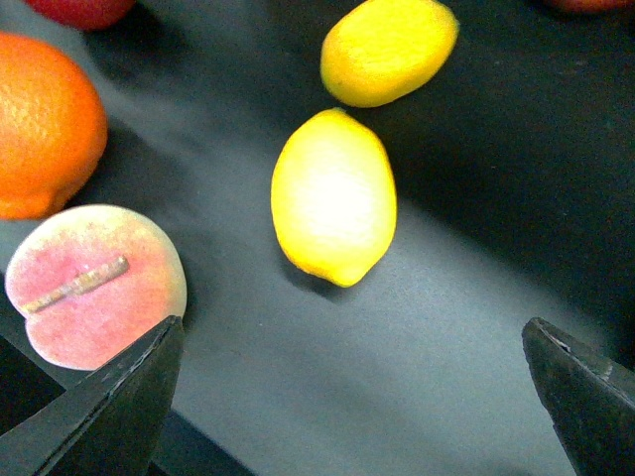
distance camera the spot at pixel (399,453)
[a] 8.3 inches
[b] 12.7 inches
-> a
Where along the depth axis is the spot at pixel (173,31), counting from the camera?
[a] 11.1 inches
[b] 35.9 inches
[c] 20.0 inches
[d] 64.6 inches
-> a
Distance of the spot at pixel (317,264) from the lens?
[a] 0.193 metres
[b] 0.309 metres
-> a
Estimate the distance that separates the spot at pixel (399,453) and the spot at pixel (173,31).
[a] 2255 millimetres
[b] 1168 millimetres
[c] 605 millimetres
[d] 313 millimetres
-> d
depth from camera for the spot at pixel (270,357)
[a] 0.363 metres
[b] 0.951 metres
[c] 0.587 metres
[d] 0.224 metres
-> d
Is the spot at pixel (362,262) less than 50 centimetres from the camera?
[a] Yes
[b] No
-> a
